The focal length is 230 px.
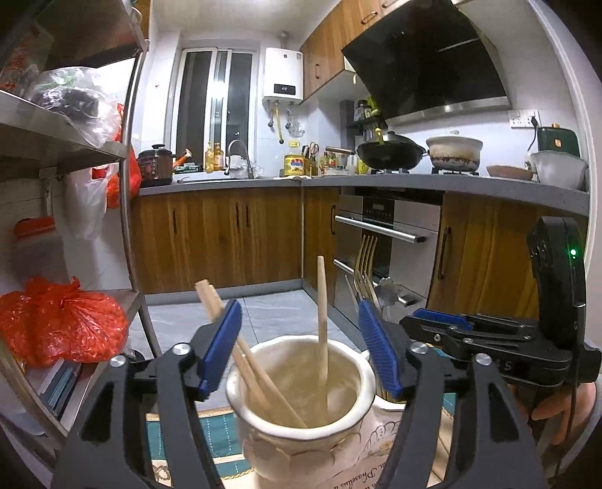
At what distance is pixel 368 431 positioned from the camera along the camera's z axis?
0.11 meters

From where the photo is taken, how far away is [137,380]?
0.200 feet

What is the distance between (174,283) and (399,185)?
1400mm

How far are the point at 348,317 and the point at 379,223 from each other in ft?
1.71

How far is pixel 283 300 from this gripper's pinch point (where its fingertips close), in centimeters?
144.1

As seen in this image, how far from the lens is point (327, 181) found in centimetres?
112.0

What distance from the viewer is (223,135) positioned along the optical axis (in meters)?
1.86

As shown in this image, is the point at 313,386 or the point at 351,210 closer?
the point at 313,386

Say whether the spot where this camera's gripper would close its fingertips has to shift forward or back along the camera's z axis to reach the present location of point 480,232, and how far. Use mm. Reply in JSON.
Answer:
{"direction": "forward", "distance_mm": 308}

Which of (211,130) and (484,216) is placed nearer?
(484,216)

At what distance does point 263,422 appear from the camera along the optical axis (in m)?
0.09

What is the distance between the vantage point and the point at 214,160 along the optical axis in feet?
5.86

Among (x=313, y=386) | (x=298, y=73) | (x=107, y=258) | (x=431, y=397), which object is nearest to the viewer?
(x=431, y=397)

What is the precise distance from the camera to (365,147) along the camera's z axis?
1033mm

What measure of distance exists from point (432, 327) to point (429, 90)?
1.30 meters

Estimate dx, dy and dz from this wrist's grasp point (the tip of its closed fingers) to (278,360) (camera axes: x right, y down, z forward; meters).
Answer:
(-0.013, 0.042, 0.013)

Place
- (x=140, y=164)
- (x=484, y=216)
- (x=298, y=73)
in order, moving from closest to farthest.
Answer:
(x=484, y=216) < (x=140, y=164) < (x=298, y=73)

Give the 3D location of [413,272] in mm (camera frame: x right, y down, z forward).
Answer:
(370, 83, 678)

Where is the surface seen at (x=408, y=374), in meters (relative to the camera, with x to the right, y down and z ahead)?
(0.042, 0.048, 0.070)

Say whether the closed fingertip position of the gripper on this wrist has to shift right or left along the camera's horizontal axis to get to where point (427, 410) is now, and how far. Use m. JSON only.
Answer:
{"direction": "right", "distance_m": 0.040}

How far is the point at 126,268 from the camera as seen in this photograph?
1.18m

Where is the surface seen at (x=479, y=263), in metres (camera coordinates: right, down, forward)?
(0.449, 0.042, 0.445)

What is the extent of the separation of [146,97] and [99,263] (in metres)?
1.41

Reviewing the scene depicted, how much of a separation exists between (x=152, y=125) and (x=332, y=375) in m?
2.02

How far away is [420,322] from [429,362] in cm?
9.9

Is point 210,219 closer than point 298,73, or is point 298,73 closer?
point 210,219

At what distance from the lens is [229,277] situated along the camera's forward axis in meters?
1.48
